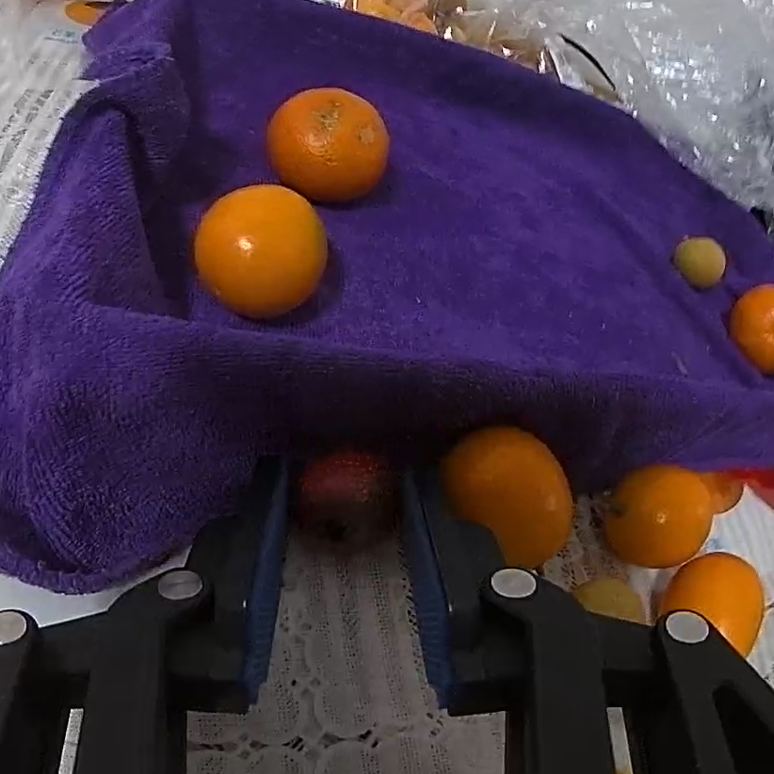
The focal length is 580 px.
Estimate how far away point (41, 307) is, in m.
0.098
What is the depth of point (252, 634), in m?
0.074
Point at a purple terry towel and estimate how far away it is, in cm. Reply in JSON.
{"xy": [506, 279], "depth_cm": 20.2}
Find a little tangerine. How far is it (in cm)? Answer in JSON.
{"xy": [260, 245], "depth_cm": 13.6}
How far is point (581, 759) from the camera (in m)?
0.046
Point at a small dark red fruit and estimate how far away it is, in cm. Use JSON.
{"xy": [344, 491], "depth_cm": 11.2}
